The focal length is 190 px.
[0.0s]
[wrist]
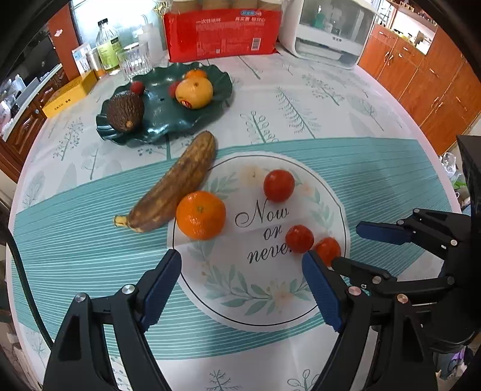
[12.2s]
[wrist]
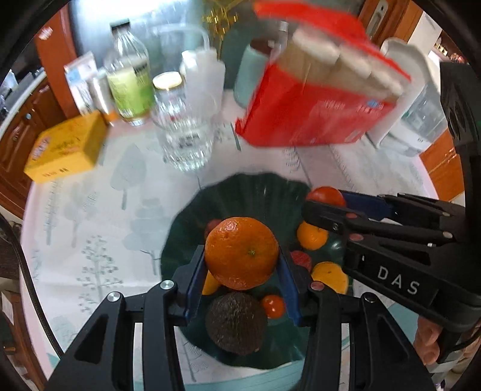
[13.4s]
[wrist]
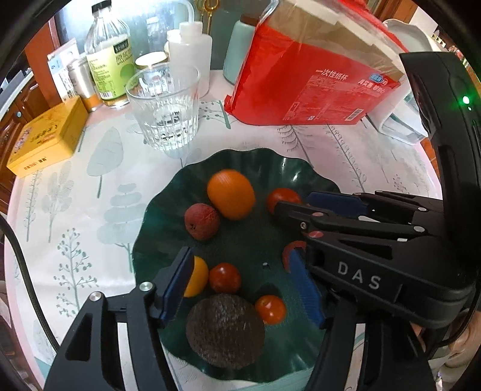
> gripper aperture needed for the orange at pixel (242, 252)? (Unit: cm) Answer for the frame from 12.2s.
4.5
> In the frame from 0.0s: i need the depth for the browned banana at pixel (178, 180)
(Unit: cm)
17.0
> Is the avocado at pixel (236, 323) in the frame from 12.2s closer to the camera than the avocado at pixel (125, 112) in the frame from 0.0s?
Yes.
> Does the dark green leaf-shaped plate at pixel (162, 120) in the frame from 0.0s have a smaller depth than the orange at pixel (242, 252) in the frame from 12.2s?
No.
